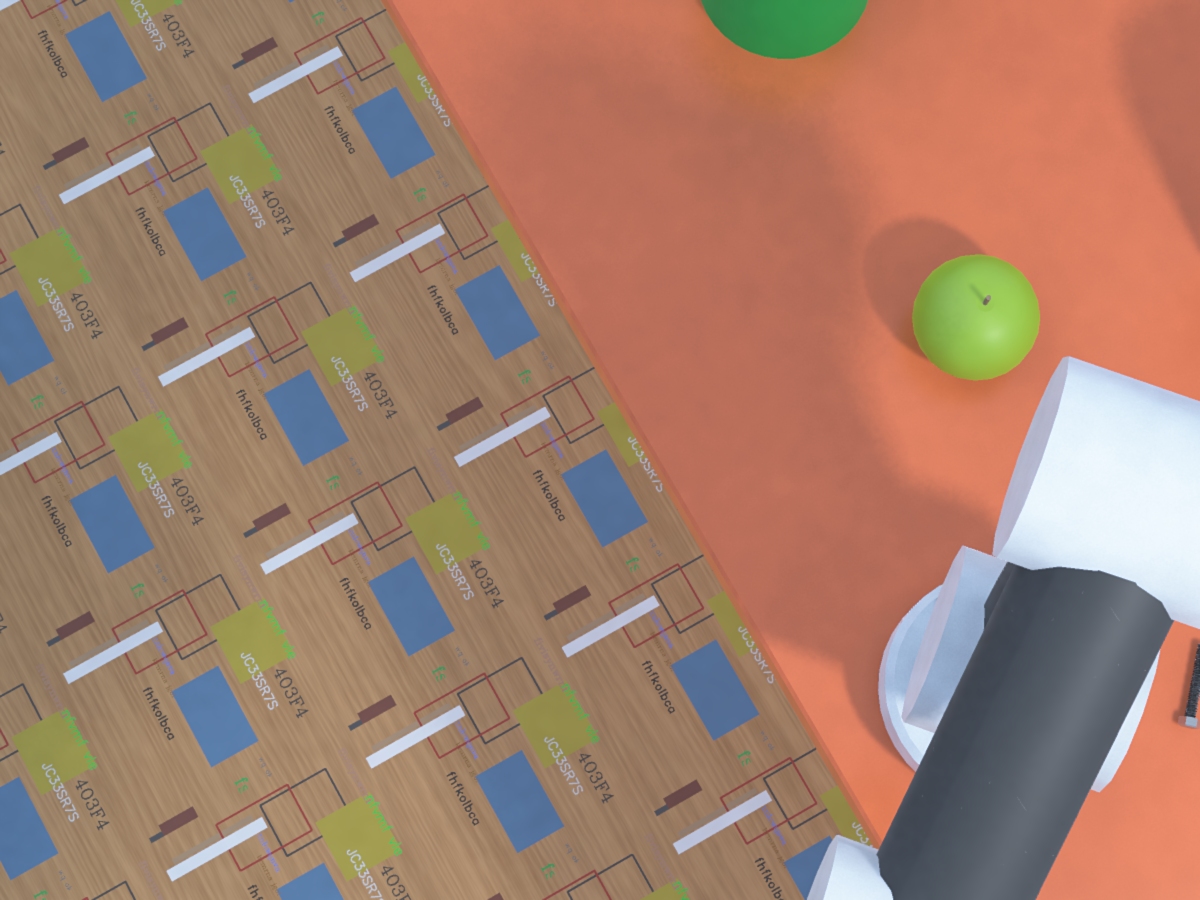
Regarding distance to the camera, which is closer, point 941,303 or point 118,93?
point 941,303

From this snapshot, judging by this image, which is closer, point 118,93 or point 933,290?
point 933,290

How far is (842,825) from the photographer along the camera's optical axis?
1.750 meters

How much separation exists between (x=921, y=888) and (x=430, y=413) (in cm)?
95.8

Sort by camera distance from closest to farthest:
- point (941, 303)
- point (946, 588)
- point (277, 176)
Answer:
point (946, 588), point (941, 303), point (277, 176)

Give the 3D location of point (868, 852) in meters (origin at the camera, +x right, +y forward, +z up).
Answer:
(0.108, 0.939, -0.161)

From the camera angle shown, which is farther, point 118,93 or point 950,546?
point 118,93

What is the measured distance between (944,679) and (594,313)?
290mm

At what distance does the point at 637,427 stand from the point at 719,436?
0.041 m

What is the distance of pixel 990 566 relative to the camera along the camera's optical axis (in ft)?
3.347

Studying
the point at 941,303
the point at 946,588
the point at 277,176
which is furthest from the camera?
the point at 277,176

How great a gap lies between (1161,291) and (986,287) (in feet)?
0.374

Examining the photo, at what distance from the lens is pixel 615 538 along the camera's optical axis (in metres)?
1.792

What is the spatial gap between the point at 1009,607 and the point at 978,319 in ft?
0.841

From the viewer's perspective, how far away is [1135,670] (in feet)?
2.927

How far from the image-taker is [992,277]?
3.709 feet

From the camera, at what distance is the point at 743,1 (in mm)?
1152

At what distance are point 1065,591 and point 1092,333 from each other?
32.6 cm

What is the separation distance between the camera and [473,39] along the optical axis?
1.212 meters

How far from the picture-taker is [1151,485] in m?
0.862

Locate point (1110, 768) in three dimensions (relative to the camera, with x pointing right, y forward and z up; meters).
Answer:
(0.219, 1.005, -0.137)

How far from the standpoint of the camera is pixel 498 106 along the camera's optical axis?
1205 mm

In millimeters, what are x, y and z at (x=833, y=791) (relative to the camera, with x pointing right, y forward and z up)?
(175, 1755, -256)
